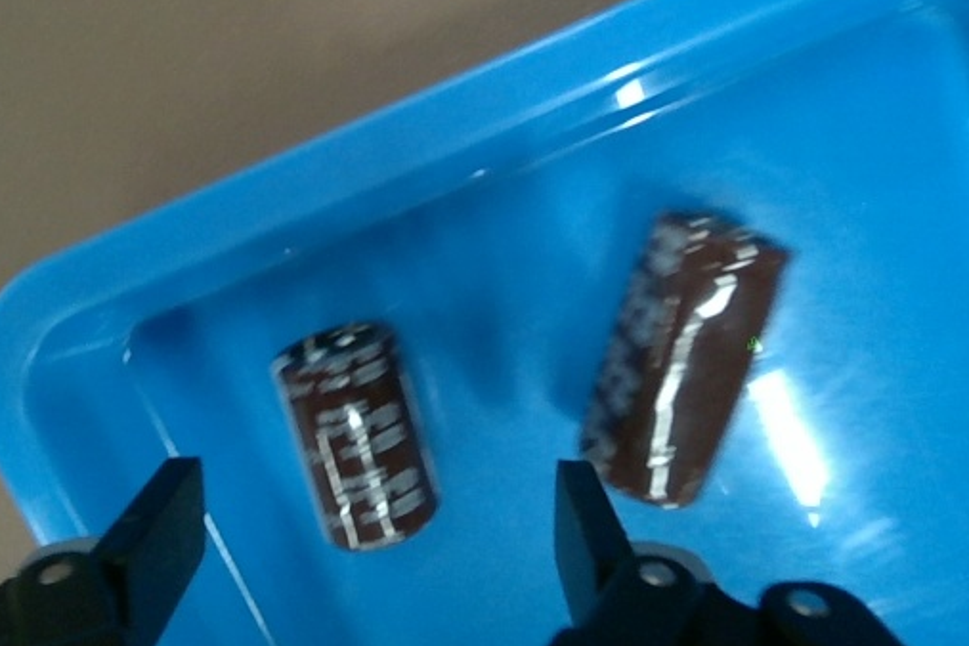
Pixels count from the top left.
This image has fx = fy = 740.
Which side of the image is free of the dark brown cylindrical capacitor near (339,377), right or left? Right
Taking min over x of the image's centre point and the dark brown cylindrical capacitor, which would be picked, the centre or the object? The object
